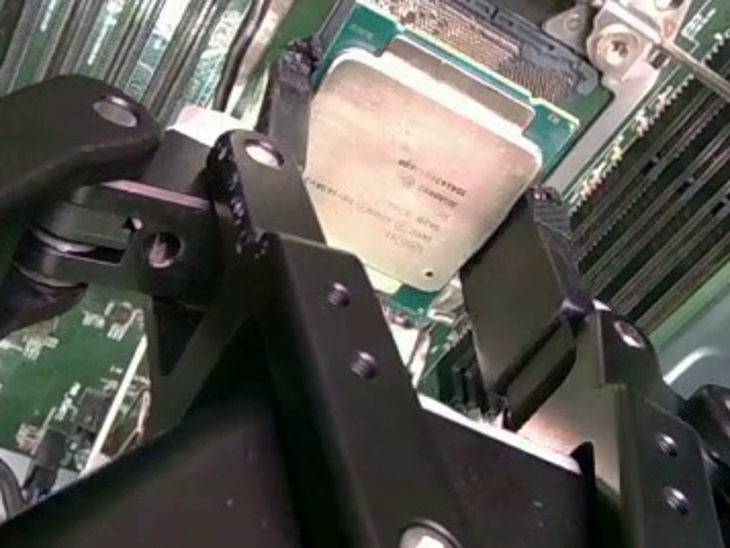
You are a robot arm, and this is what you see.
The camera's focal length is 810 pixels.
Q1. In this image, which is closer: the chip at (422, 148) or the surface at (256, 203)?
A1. The surface at (256, 203) is the nearer one.

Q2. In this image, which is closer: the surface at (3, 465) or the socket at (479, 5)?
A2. The socket at (479, 5) is the nearer one.

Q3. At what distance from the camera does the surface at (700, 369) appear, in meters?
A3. It's 0.20 meters away.

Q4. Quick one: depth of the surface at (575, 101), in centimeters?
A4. The depth is 16 centimeters.

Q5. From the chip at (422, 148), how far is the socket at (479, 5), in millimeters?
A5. roughly 30 millimeters

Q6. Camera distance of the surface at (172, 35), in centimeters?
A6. I'd estimate 15 centimeters.

